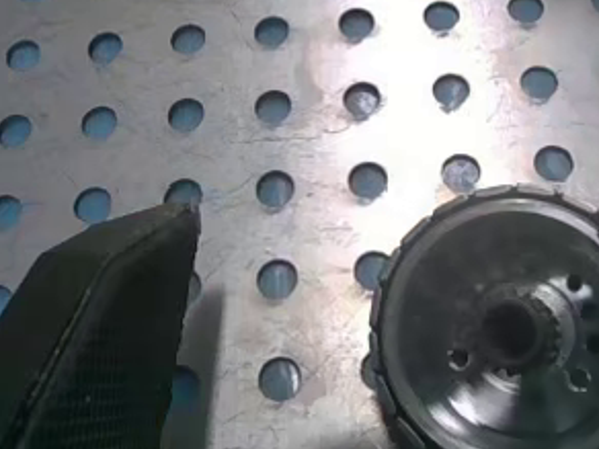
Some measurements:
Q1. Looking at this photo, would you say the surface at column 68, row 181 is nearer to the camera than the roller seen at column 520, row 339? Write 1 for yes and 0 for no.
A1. 0

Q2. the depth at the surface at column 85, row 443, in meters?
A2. The depth is 0.073 meters.

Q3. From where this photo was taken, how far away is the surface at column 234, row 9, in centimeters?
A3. I'd estimate 14.0 centimeters.

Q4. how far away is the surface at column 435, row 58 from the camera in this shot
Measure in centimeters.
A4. About 13.0 centimeters.

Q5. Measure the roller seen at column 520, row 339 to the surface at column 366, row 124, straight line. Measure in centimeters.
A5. Roughly 4.9 centimeters.

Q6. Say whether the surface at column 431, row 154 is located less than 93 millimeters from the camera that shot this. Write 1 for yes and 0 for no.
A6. 0

